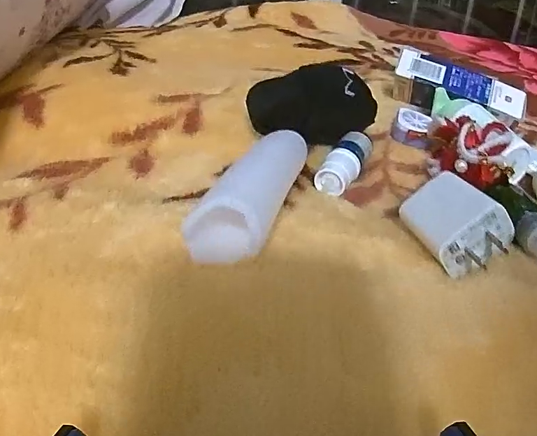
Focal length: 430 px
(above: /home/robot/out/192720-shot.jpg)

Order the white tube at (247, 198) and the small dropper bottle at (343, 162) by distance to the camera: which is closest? the white tube
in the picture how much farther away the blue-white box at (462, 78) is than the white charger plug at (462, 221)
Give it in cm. ~15.2 cm
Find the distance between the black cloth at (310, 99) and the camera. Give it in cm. ~27.1 cm
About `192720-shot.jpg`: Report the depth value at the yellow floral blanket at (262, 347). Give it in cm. ~13.9 cm
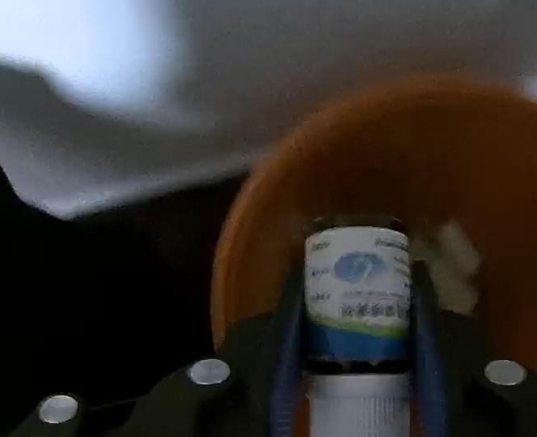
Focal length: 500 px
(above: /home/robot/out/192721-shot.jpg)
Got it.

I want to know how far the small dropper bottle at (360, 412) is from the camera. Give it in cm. ~9.8 cm
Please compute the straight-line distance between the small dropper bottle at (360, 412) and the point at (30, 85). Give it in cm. ~20.5 cm
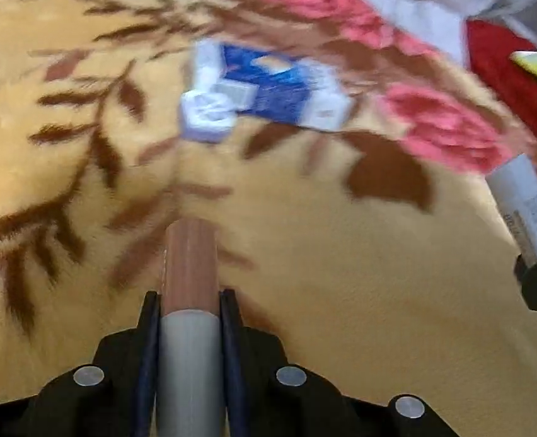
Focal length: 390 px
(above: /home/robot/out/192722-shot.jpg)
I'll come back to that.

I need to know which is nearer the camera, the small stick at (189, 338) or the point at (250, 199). the small stick at (189, 338)
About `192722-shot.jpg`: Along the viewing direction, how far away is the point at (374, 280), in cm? ~20.7 cm
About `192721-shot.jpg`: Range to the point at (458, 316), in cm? ~9.4 cm
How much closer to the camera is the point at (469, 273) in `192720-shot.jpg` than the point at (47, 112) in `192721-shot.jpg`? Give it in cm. 6.9 cm
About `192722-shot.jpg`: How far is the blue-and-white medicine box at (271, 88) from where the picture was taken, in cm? ~25.7 cm
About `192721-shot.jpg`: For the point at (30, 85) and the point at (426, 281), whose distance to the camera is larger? the point at (30, 85)
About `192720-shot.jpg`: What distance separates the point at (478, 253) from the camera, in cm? ~18.0 cm
